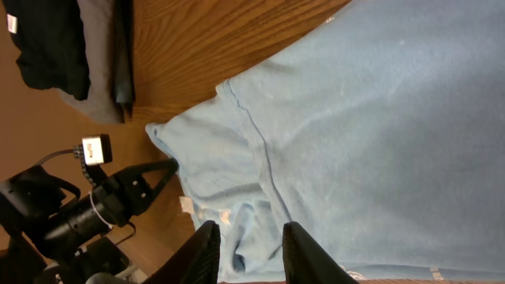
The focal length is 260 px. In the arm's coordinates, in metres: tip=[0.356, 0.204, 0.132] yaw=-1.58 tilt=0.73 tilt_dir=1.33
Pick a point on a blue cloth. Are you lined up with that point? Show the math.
Blue cloth: pixel (342, 141)
Going straight down, the gripper lands at: (372, 149)
Offset right in the picture ≈ -0.024 m
Offset up in the picture ≈ 0.002 m
Picture right, in the arm's axes = (cos(yaw), sin(yaw)) = (cos(-1.58), sin(-1.58)) = (-0.009, -1.000)
Picture up, in the arm's axes = (-sin(yaw), cos(yaw)) = (1.000, -0.009)
Move = offset right × picture right + offset up × picture up = -0.024 × (-0.009, -1.000) + 0.002 × (1.000, -0.009) = (0.002, 0.024) m
Target = tip + move = (0.356, 0.204) + (0.002, 0.024) = (0.358, 0.228) m
Length of the move = √(0.002² + 0.024²) = 0.024 m
Lined up (within 0.02 m)? 0.024 ≥ 0.02, so no
